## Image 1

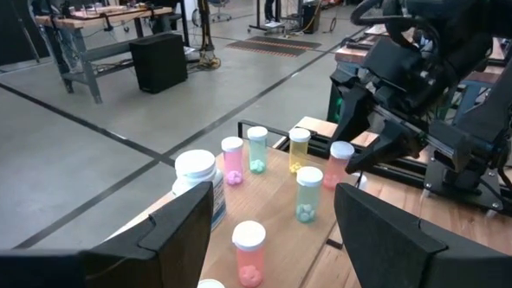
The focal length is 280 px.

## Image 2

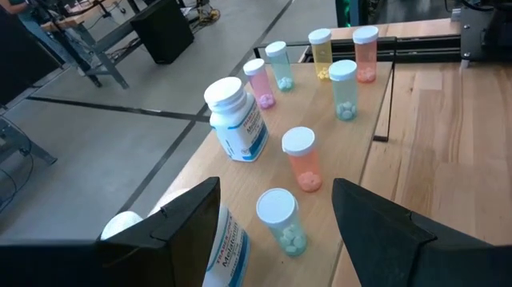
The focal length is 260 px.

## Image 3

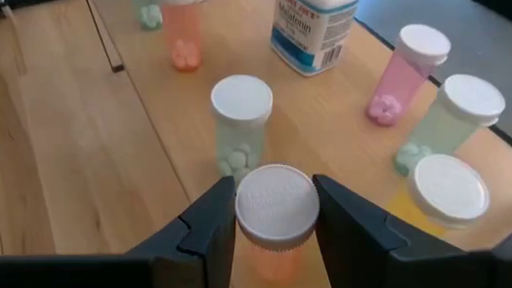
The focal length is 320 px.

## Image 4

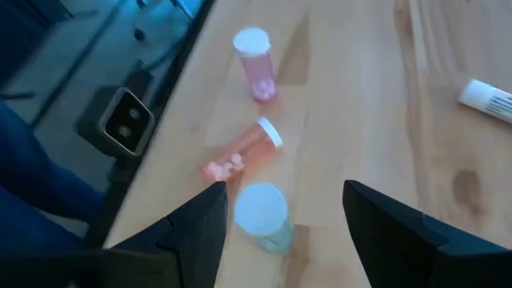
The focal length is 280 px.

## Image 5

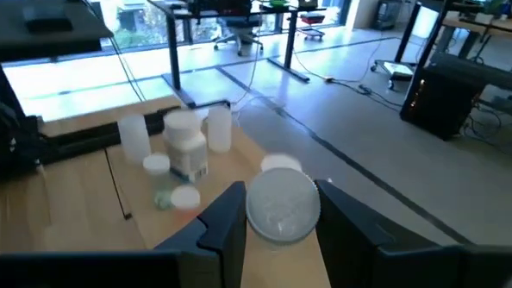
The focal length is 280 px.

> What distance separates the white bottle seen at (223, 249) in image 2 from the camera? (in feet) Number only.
0.6
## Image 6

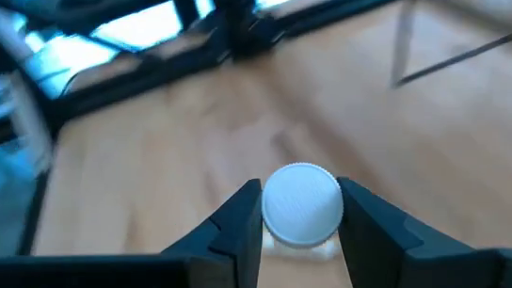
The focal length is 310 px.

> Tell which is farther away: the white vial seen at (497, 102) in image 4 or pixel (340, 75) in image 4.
pixel (340, 75) in image 4
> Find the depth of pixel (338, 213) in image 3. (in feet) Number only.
0.3
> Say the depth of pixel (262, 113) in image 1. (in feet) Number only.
9.1
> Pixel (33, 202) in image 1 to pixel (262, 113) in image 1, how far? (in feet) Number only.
6.3
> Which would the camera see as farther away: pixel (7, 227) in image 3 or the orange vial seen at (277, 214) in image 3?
pixel (7, 227) in image 3
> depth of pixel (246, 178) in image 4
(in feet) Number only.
0.7
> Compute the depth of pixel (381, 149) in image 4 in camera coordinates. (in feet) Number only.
0.7
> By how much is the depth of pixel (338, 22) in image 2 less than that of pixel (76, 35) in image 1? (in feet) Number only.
2.1
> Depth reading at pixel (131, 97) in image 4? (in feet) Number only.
0.7
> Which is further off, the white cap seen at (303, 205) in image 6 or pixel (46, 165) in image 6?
pixel (46, 165) in image 6
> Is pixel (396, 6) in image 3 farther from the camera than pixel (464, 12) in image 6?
yes
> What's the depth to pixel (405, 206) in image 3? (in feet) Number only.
0.4
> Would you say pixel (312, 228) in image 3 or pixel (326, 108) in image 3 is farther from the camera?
pixel (326, 108) in image 3
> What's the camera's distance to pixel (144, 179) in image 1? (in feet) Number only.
6.3
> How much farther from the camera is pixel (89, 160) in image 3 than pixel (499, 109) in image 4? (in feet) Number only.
0.5
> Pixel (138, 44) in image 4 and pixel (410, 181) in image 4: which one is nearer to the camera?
pixel (410, 181) in image 4
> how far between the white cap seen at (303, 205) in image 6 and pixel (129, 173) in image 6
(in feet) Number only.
1.3
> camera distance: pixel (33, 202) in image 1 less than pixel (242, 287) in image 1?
no
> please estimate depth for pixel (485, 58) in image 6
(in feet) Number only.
1.4
